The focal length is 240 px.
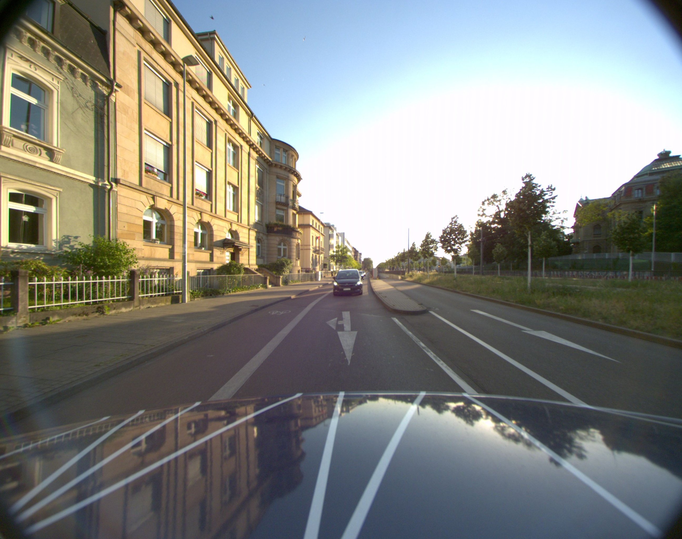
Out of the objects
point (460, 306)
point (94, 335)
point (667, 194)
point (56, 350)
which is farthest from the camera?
point (667, 194)

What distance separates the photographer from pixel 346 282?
15065 mm

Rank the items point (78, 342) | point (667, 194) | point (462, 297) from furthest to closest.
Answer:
point (667, 194), point (462, 297), point (78, 342)

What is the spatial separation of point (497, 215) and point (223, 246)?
229 ft

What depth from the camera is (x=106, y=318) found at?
280 inches

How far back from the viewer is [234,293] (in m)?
13.9

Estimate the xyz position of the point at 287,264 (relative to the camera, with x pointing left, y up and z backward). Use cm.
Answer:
(511, 77, -2254)

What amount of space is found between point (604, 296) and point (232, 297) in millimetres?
16818

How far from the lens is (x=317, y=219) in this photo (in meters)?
51.1

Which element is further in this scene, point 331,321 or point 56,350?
point 331,321

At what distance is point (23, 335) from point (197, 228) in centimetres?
1430

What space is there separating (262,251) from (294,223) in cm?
679

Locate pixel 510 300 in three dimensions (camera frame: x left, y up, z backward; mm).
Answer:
(-7515, -1276, -10709)

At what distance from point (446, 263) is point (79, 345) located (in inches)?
2900

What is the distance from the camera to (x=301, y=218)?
46.1m

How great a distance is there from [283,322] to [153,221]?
10.9 m

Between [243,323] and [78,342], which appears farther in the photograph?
[243,323]

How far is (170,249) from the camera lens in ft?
45.8

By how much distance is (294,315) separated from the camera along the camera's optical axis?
890cm

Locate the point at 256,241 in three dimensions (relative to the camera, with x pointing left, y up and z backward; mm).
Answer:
(8881, 3169, -24838)

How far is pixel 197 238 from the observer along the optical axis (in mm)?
18321

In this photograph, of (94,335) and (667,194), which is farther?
(667,194)

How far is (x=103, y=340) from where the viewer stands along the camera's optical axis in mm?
5360
